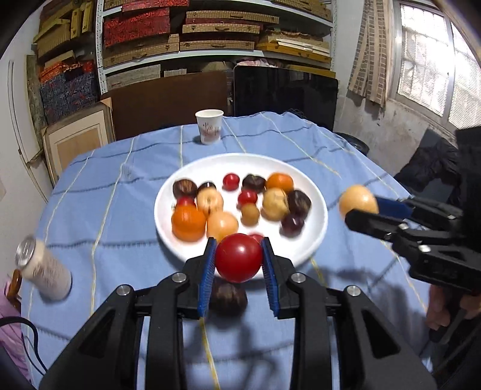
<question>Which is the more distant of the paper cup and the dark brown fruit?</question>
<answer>The paper cup.</answer>
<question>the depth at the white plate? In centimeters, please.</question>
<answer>Around 28.4cm.</answer>
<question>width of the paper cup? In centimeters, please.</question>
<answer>Around 6.1cm.</answer>
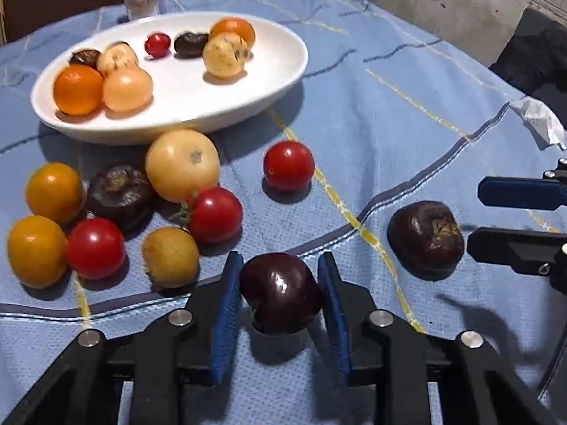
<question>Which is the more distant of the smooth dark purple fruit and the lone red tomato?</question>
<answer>The lone red tomato.</answer>
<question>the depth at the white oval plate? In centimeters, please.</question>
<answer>Around 16.6cm.</answer>
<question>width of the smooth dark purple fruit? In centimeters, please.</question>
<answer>Around 2.7cm.</answer>
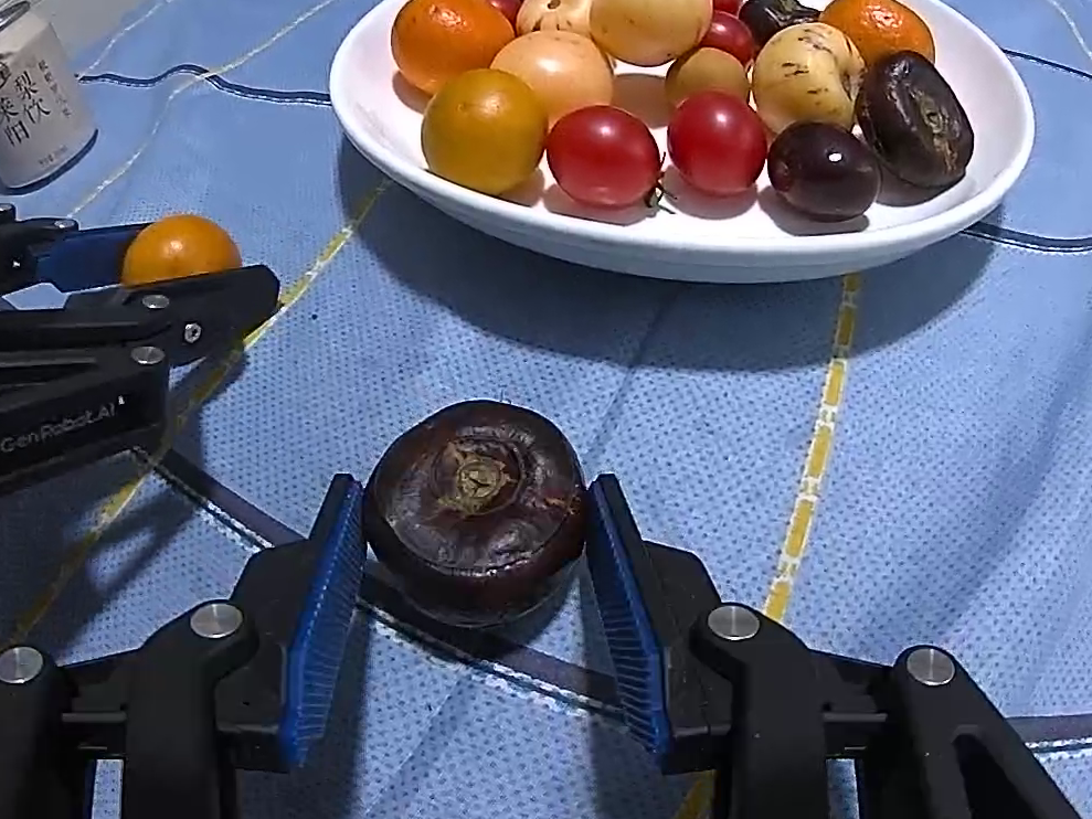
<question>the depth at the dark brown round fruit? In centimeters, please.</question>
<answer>Around 11.5cm.</answer>
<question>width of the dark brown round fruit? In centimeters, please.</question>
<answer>Around 3.9cm.</answer>
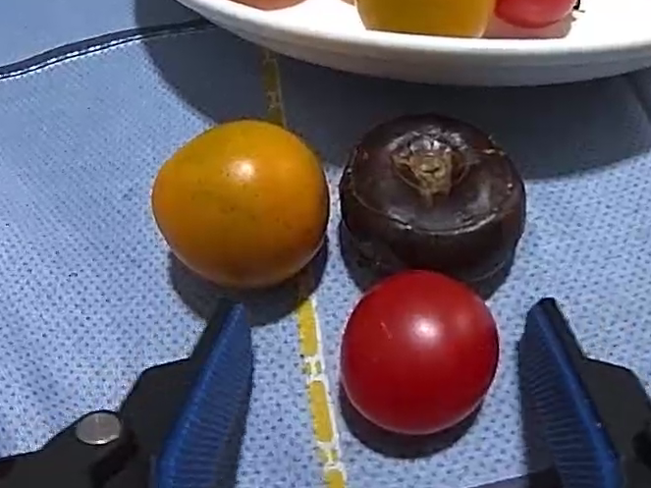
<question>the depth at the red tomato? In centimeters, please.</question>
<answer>Around 10.3cm.</answer>
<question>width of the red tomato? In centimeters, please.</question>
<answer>Around 3.0cm.</answer>
